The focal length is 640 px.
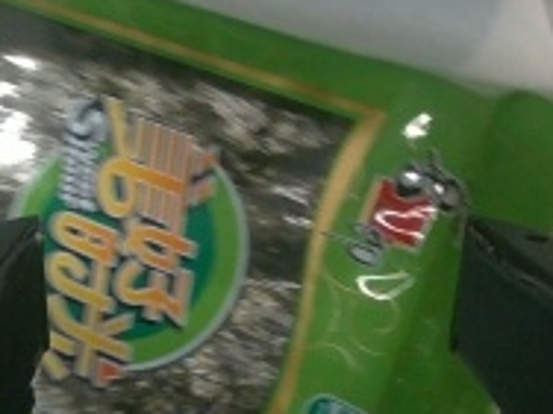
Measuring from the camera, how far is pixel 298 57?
0.130 meters

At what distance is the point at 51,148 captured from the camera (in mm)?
132

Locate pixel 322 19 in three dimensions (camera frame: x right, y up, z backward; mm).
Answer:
(8, 34, -119)

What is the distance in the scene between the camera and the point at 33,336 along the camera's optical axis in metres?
0.089

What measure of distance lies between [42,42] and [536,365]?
11.3 centimetres

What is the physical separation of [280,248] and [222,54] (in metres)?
0.042

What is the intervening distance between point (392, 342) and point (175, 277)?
43 millimetres

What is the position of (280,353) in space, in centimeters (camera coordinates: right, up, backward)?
(0.1, -2.8, -12.1)

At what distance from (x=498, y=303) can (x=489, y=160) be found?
0.046 m

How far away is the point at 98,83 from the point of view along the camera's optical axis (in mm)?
134

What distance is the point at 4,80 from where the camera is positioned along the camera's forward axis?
0.134 m

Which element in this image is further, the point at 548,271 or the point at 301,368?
the point at 301,368

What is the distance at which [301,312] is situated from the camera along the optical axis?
122 mm

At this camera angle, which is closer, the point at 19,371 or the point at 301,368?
the point at 19,371

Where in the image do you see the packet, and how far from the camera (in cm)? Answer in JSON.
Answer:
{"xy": [145, 256], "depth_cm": 12.8}

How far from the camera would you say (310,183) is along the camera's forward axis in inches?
5.00

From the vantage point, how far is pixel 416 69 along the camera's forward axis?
12.7 cm
